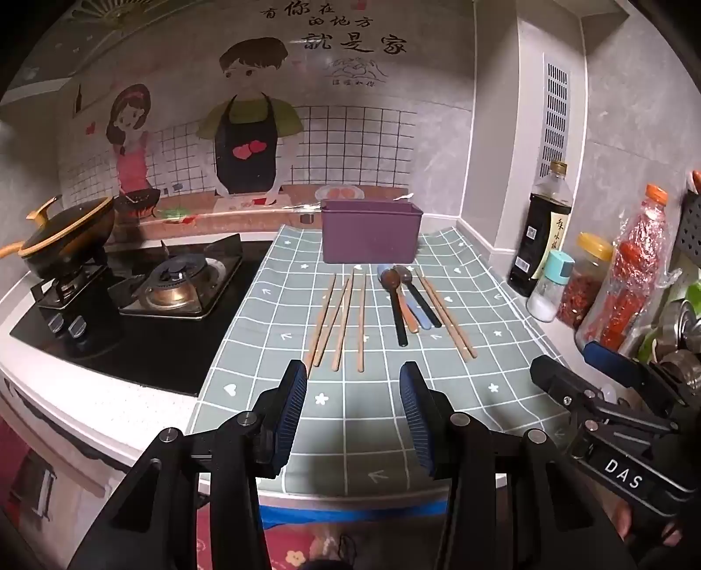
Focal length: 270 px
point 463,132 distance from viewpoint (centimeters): 52.9
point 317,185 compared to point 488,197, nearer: point 488,197
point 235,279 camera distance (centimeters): 45.1
